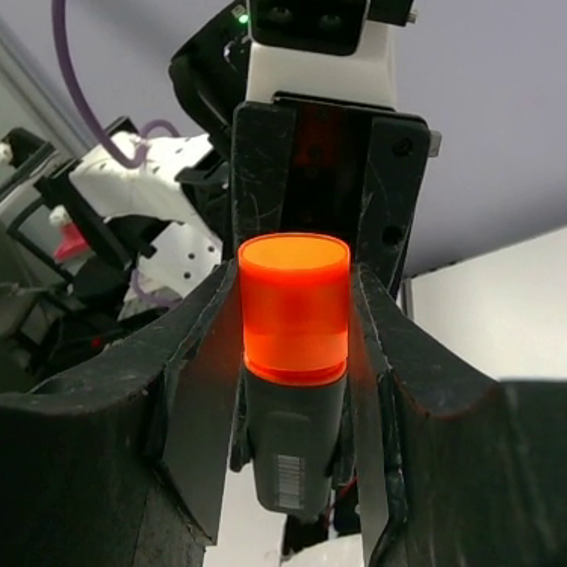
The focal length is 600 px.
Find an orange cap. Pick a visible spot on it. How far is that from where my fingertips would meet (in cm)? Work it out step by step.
Where the fingertips would meet: pixel (295, 276), depth ~ 14.9 cm
Orange cap: pixel (294, 275), depth ~ 13.2 cm
Forward = object depth - fingertip depth = 13.2 - 14.9 = -1.7 cm
Right of the fingertips ~ 0.0 cm
Down from the fingertips ~ -0.2 cm
Distance = sqrt(forward**2 + right**2 + down**2) = sqrt((-1.7)**2 + 0.0**2 + (-0.2)**2) = 1.7 cm
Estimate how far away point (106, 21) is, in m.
0.708
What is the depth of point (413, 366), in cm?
8.3
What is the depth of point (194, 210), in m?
0.418
